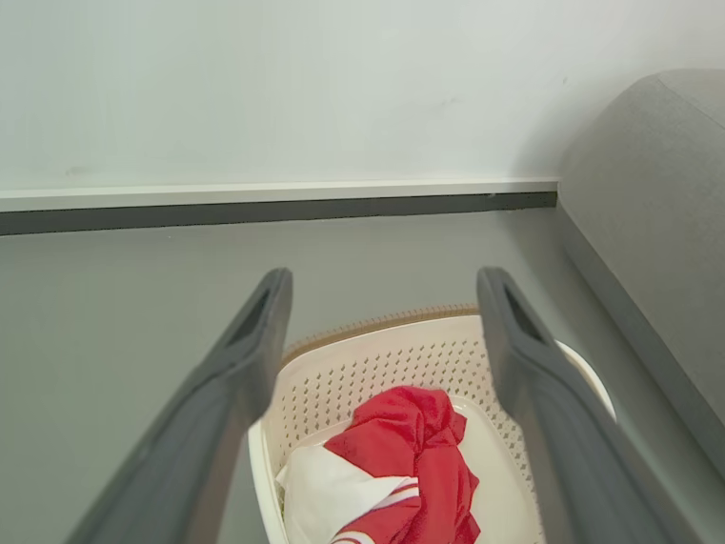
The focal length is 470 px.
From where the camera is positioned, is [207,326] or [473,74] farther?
[473,74]

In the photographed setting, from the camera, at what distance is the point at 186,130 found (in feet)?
2.006

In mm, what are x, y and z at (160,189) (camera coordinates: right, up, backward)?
(-281, 116, -654)

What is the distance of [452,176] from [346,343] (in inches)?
17.39

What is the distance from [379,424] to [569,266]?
1.583 feet

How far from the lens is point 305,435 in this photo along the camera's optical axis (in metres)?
0.494

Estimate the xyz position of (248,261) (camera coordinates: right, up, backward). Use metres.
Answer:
(-0.166, 0.015, -0.684)

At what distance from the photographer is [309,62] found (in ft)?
1.943

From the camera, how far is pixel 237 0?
0.522 m

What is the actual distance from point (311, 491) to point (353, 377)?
0.118 meters

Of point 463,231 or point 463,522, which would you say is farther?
point 463,231

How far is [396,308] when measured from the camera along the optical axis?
67.0 centimetres

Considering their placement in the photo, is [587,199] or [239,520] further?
[587,199]

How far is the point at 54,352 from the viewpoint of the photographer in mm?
538

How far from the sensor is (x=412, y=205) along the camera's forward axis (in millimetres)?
805

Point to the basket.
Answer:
(361, 374)

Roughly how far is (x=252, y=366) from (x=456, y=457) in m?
0.440

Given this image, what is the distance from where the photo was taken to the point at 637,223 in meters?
0.589
